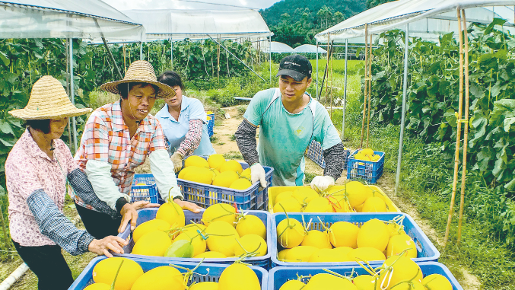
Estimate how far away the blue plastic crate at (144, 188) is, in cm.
337.5
